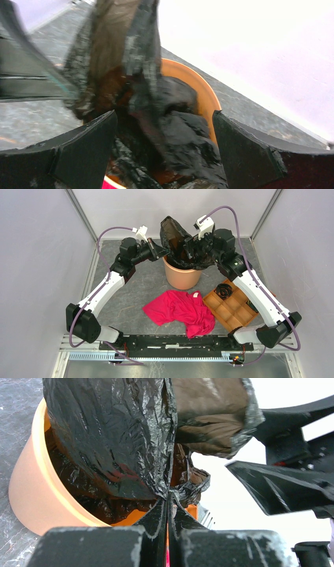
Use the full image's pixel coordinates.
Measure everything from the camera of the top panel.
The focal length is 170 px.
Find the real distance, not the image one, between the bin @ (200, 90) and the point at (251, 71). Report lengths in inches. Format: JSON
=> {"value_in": 12.6}
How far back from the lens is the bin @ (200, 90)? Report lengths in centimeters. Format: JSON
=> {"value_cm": 34.0}
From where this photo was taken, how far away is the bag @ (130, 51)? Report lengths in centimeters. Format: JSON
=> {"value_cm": 14.1}
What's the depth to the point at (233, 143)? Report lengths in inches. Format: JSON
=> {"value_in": 4.2}
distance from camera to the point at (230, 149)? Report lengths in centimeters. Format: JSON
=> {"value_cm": 10.9}
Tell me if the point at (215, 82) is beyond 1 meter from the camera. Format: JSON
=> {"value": false}
